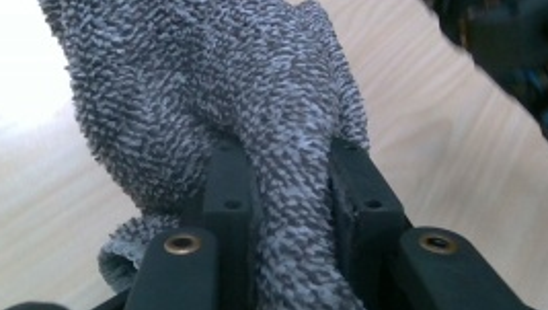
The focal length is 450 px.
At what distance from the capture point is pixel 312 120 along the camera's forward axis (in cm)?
9.6

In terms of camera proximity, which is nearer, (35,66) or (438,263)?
(438,263)

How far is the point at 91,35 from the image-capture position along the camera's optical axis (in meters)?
0.10

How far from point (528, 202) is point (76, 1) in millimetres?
283

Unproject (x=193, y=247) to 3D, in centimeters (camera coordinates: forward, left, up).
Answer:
(7.1, 1.3, -1.5)

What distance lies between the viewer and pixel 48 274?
206 mm

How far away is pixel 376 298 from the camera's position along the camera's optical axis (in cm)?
8.0

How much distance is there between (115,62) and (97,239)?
145 mm

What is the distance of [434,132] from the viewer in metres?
0.32

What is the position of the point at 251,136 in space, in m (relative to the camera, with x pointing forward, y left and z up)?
(0.096, 0.005, 0.004)

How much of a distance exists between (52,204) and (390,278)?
0.21 m

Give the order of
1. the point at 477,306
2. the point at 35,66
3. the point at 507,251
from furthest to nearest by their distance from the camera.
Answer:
the point at 35,66
the point at 507,251
the point at 477,306

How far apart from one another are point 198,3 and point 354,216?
0.214 feet

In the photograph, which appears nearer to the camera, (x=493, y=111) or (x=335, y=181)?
(x=335, y=181)

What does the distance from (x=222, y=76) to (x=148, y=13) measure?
1.00 inches

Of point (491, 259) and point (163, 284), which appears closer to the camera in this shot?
point (163, 284)

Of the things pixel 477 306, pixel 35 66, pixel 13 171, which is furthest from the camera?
pixel 35 66

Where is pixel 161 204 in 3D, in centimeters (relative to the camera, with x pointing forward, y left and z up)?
(11.0, 2.8, -1.2)

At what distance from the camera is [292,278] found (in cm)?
7.9

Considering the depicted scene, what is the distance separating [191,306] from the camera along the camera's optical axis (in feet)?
0.19

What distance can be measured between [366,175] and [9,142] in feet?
0.78

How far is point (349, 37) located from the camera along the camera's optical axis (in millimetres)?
378

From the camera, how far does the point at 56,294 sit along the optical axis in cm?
20.0
